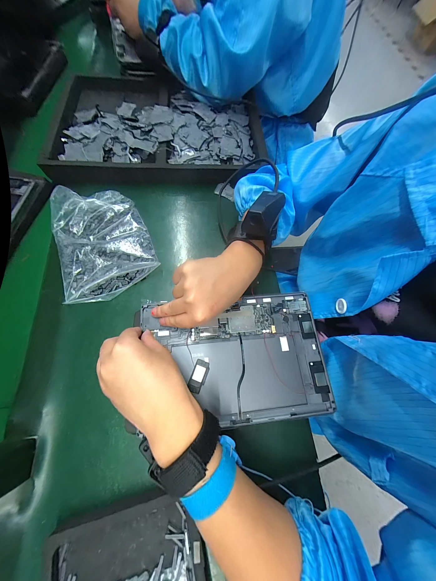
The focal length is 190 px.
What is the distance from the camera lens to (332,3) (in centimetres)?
39.1

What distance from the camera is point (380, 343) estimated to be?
18.5 centimetres

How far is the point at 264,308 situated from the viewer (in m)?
0.29

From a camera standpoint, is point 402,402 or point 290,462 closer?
point 402,402

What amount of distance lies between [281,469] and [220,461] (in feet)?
0.50

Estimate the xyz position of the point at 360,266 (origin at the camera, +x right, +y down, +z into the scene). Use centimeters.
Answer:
(17.2, -2.9, 22.9)

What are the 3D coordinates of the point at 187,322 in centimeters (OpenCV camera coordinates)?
(-3.6, 3.7, 22.2)

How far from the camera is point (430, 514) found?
0.466 ft

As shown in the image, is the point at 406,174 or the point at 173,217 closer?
the point at 406,174

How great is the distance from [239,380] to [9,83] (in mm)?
806

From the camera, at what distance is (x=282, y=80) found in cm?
45.5

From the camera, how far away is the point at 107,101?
45.5cm

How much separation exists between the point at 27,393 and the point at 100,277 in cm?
18.2

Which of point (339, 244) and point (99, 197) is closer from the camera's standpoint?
point (339, 244)

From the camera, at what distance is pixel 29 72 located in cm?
52.0

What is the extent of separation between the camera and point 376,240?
0.712 feet

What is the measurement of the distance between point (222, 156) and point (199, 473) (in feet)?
1.59

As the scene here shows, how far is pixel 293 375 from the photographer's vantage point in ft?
0.88

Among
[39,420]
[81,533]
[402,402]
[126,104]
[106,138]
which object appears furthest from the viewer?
[126,104]

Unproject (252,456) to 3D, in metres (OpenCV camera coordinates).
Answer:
(0.048, 0.230, 0.262)

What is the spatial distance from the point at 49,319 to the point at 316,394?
40.6 centimetres

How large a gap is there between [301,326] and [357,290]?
0.300 ft

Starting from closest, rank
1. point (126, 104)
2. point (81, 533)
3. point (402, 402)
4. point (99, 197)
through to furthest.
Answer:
point (402, 402) → point (81, 533) → point (99, 197) → point (126, 104)
